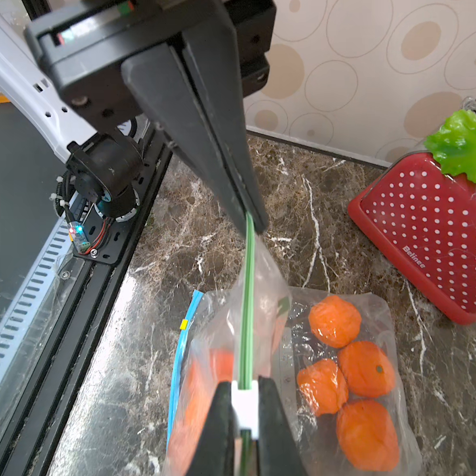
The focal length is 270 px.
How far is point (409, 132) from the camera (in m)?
0.61
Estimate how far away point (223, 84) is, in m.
0.11
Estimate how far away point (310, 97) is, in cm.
58.0
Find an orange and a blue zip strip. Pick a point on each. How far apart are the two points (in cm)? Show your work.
Orange: pixel (333, 318), depth: about 38.5 cm
Blue zip strip: pixel (196, 294), depth: about 42.7 cm
Difference across the image: about 20.4 cm
Depth difference = 42.7 - 38.5 = 4.2 cm
Straight-line distance = sqrt(difference across the image^2 + depth difference^2) = sqrt(20.4^2 + 4.2^2) = 20.8 cm
